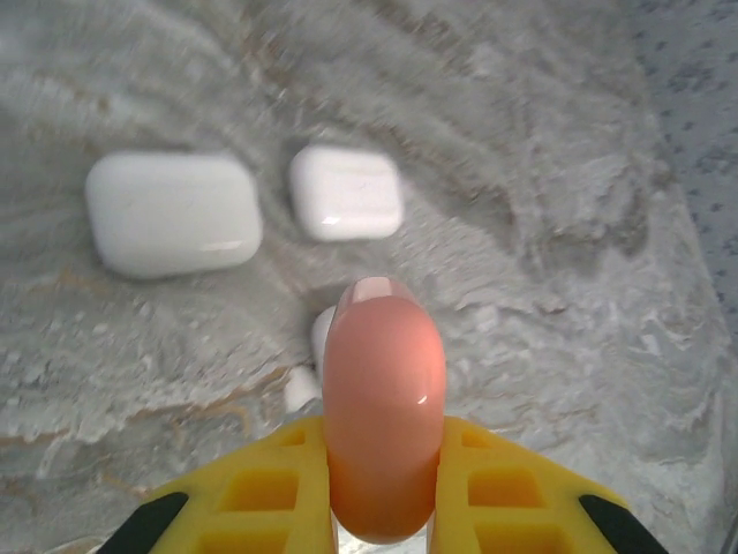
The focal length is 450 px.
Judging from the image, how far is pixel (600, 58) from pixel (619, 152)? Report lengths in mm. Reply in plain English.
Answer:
The straight-line distance between pixel (600, 58) and pixel (619, 152) is 115 millimetres.
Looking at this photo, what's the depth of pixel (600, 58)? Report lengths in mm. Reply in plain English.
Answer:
The distance between the lens and pixel (600, 58) is 494 millimetres.
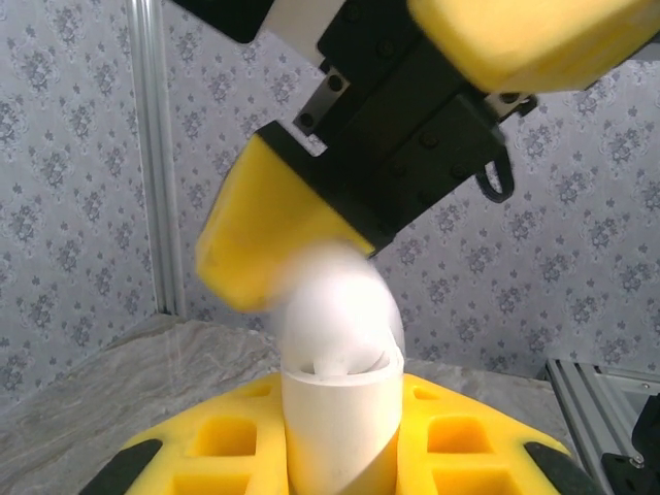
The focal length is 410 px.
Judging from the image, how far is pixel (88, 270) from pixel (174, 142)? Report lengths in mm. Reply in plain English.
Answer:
The straight-line distance between pixel (88, 270) and pixel (174, 142) is 274 millimetres.
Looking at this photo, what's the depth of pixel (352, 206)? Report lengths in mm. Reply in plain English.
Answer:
The distance between the lens and pixel (352, 206) is 153 millimetres.
